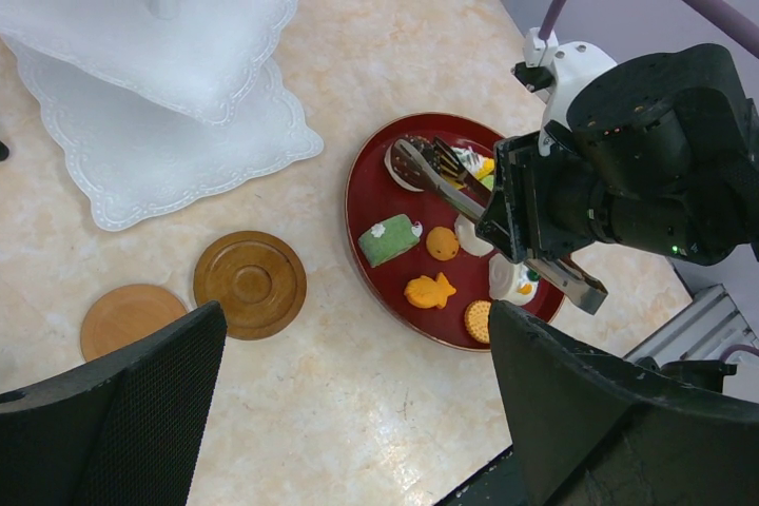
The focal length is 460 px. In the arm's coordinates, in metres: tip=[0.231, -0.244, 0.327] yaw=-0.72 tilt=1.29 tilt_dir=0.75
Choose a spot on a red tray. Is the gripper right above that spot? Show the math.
Red tray: pixel (377, 199)
Spot straight below the gripper: (247, 399)
Gap right in the picture ≈ 0.128 m
Gap up in the picture ≈ 0.228 m
Picture right, in the arm's axes = (cos(yaw), sin(yaw)) = (cos(-0.72), sin(-0.72)) = (0.752, -0.659)
Picture up, in the arm's axes = (-sin(yaw), cos(yaw)) = (0.659, 0.752)
Move = gap right · picture right + gap up · picture up = 0.128 · (0.752, -0.659) + 0.228 · (0.659, 0.752) = (0.247, 0.087) m
Goal = tip + move = (0.231, -0.244) + (0.247, 0.087) = (0.478, -0.157) m
Distance to move = √(0.247² + 0.087²) = 0.262 m
Lined up (within 0.02 m)? 0.262 ≥ 0.02, so no
